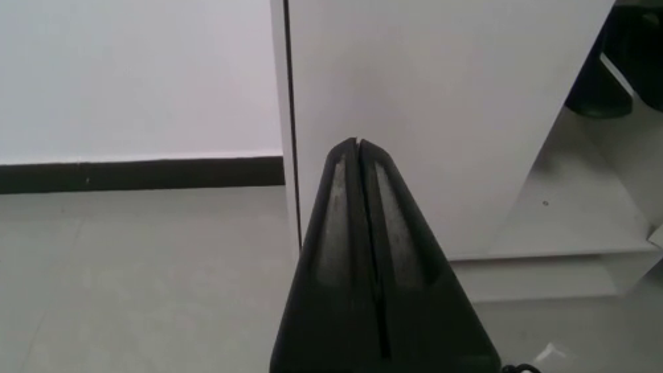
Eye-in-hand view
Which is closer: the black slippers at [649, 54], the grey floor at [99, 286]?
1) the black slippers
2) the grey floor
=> 1) the black slippers
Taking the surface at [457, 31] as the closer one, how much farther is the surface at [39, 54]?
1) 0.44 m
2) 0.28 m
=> 2) 0.28 m
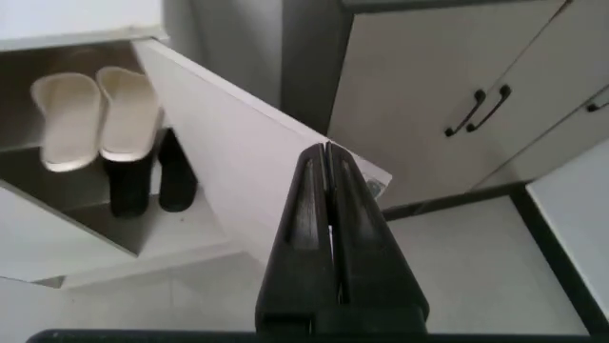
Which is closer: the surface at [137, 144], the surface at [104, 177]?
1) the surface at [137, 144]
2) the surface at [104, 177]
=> 1) the surface at [137, 144]
